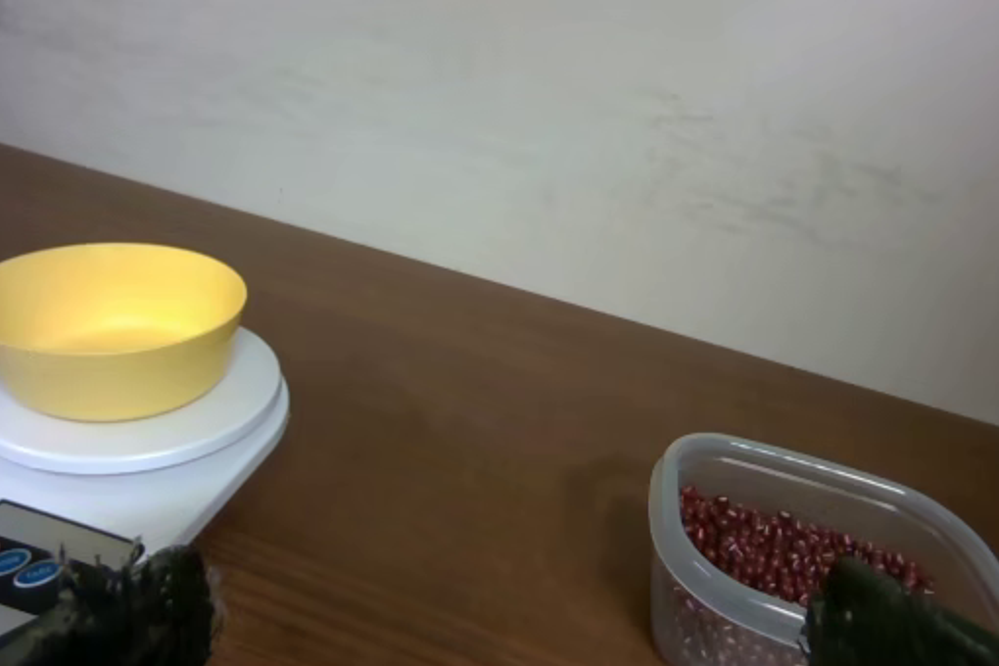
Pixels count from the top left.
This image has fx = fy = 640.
[request] Which way, right or left, would I slide the gripper in a photo edit to move it toward the blue TARE button seen at (8, 561)? Format: JSON
[reply] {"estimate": "left"}
[request] Panning which way, left or right, would carry the scale seen at (26, 482) out of view before it ever reaches the centre? Format: JSON
[reply] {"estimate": "right"}
[request] Seen from the camera, would moving leftward make the gripper's sideways miss of the blue TARE button seen at (8, 561) worse? Format: JSON
[reply] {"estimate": "no"}
